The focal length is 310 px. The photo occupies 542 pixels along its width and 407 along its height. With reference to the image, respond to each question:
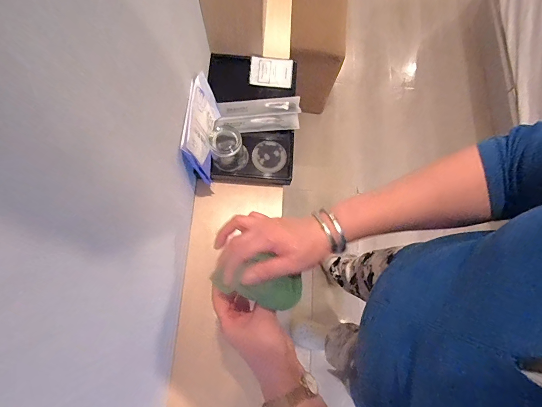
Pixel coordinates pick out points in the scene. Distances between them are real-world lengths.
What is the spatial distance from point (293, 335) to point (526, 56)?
129.9cm

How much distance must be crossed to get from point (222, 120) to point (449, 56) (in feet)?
3.833

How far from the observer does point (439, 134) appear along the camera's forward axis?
1415mm

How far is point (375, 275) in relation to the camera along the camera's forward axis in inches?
26.85

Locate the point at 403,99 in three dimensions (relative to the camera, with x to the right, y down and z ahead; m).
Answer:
(0.620, -0.485, 1.440)

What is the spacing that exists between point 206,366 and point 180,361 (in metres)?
0.051

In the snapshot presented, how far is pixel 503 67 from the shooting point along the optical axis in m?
1.176

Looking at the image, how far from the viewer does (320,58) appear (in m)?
1.126

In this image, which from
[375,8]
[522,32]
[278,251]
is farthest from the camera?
[375,8]

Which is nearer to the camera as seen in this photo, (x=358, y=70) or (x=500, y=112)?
(x=500, y=112)

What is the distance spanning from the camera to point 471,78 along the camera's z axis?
128.7 centimetres

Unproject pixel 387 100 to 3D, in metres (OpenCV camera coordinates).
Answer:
(0.550, -0.482, 1.451)

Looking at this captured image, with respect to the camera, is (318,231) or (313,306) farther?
(313,306)

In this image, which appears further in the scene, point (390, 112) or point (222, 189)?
point (390, 112)

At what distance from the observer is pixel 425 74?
4.642 feet

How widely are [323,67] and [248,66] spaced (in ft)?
1.776

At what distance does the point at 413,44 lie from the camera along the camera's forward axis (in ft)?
4.663

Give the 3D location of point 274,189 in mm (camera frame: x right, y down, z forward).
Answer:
(7, -32, 690)

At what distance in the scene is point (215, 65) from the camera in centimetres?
71.1

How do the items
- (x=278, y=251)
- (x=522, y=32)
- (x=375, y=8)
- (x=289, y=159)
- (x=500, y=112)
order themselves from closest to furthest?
(x=278, y=251) < (x=289, y=159) < (x=522, y=32) < (x=500, y=112) < (x=375, y=8)

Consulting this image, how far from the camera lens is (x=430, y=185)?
1.168 feet

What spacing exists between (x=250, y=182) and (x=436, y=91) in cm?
114.8

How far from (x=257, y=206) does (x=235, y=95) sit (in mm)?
271
